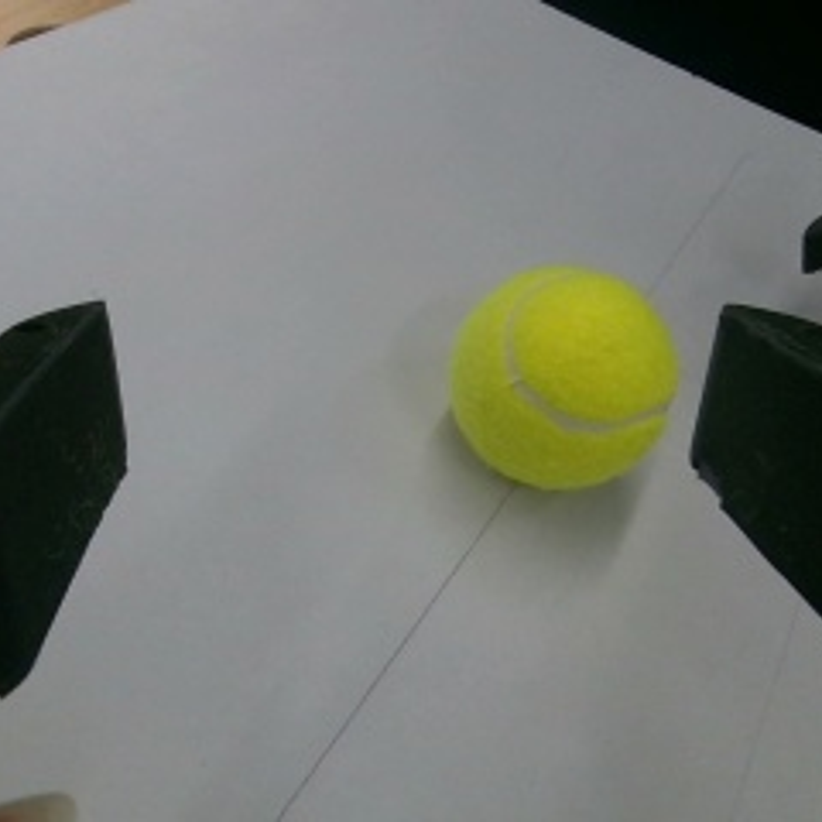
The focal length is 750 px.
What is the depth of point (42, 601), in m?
0.082
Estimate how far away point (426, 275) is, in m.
0.294
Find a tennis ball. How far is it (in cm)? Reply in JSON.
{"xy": [563, 388], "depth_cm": 19.7}
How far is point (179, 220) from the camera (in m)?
0.289
